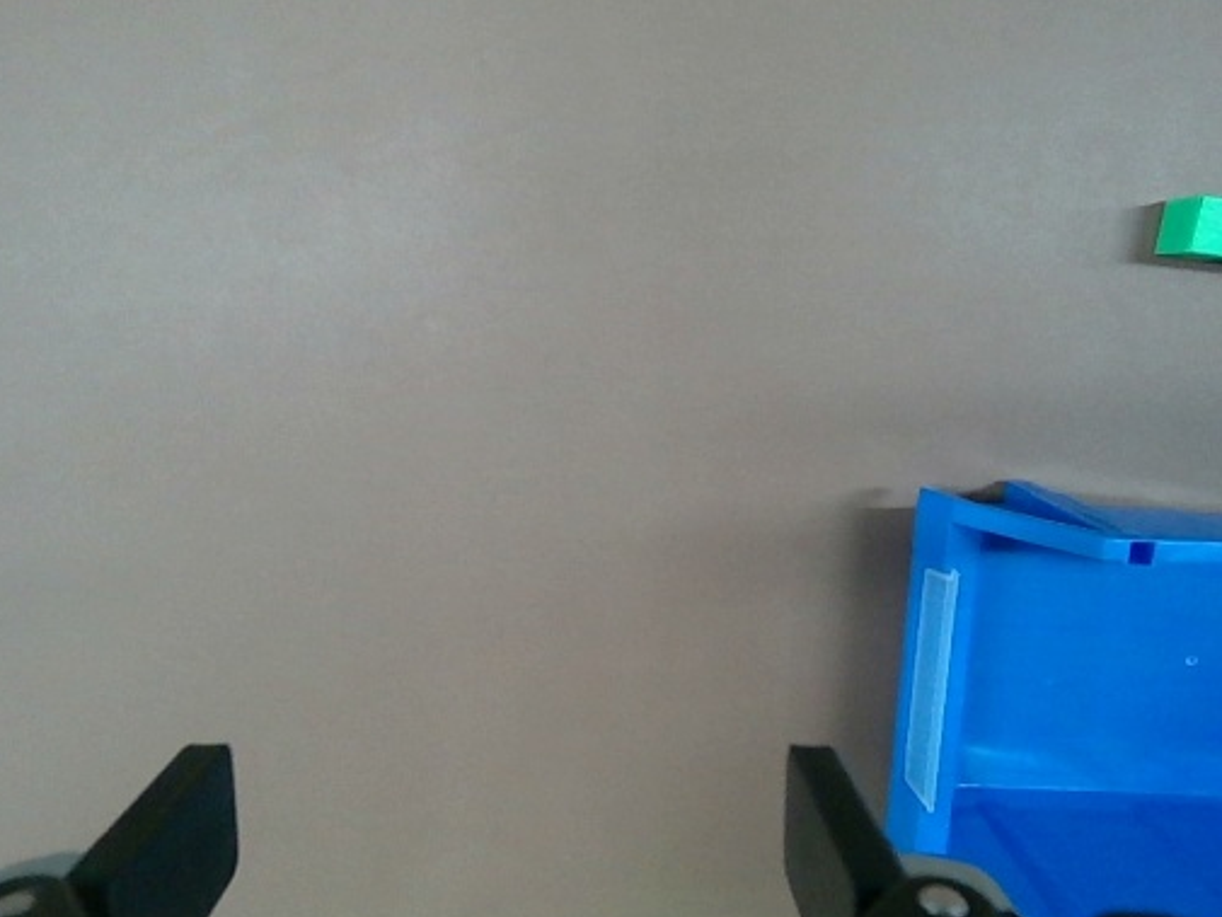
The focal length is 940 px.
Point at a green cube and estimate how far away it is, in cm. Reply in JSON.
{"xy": [1201, 226], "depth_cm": 54.9}
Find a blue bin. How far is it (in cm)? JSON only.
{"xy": [1121, 695], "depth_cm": 64.4}
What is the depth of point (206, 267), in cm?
61.5
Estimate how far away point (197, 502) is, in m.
0.642
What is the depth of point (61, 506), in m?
0.646
